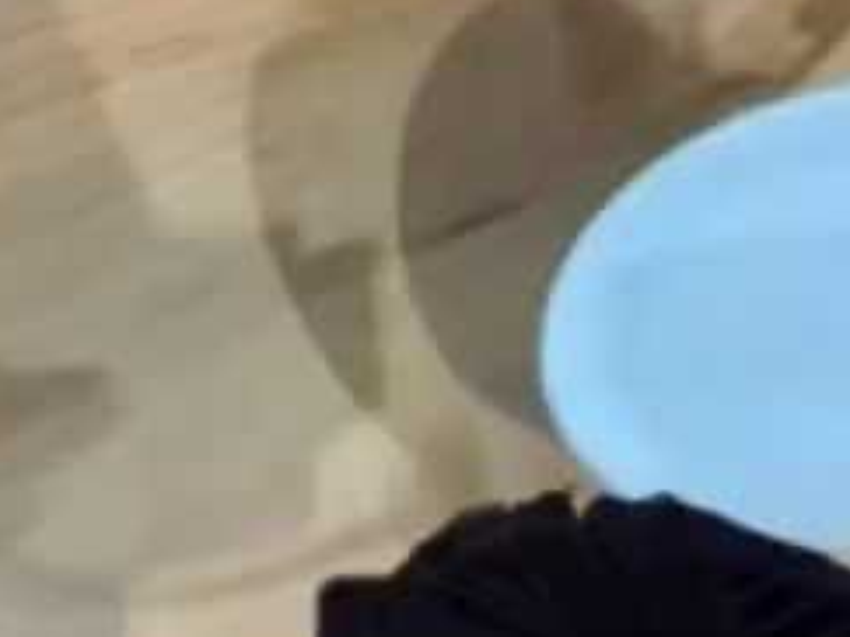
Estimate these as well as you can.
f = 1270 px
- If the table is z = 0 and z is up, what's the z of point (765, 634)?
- Its height is 6.3 inches.
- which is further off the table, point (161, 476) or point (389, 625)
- It's point (389, 625).
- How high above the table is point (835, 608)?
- Its height is 6.3 inches.
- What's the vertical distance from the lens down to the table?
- The camera is at 9.2 inches.
